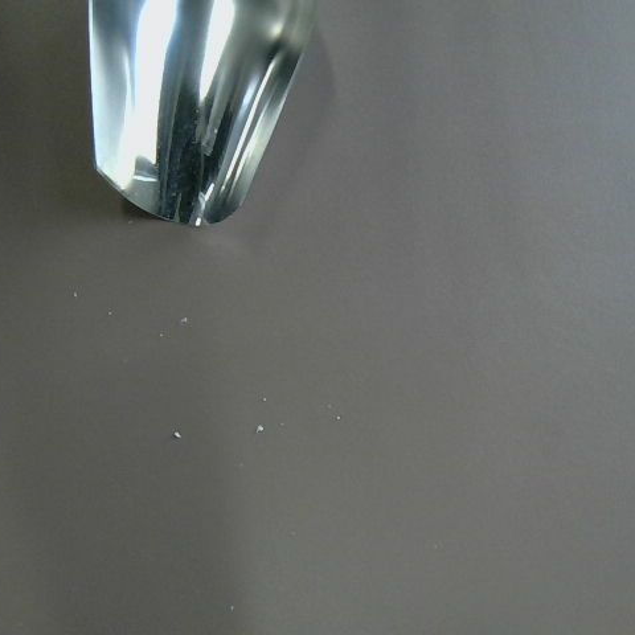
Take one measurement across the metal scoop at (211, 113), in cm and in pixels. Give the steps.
Actual size ≈ 8.3 cm
Endpoints: (91, 113), (281, 113)
Size in pixels = 281 - 91 = 190 px
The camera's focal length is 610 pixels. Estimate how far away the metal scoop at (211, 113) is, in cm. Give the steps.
Depth = focal length * actual size / size in pixels = 610 * 8.3 / 190 = 26.6 cm
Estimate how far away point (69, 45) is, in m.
0.30
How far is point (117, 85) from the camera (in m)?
0.27
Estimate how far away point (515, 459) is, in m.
0.30
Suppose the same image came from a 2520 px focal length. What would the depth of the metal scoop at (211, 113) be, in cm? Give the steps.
Depth = focal length * actual size / size in pixels = 2520 * 8.3 / 190 = 110.1 cm
